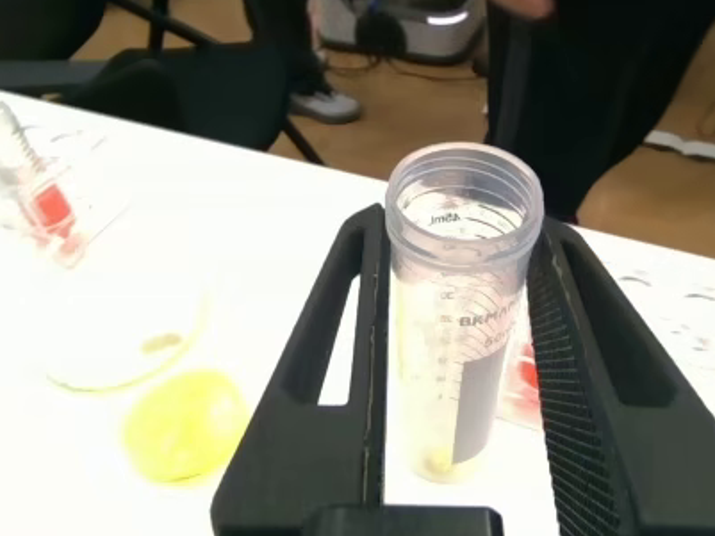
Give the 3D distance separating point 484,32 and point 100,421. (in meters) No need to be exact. 2.1
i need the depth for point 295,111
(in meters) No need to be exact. 1.8
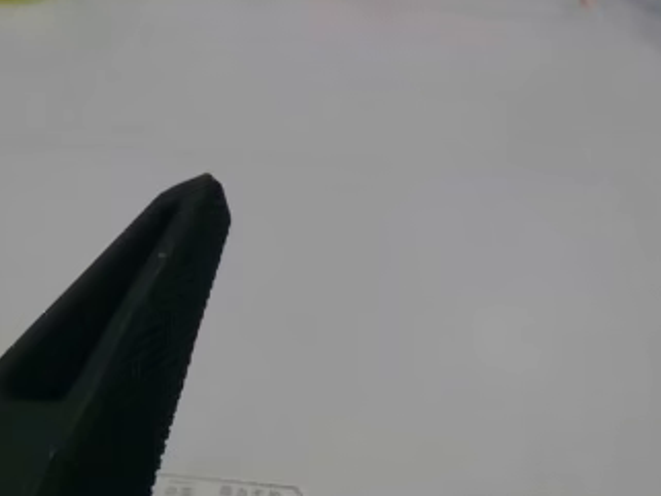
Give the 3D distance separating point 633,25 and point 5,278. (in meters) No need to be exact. 0.4
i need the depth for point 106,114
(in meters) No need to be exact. 0.4
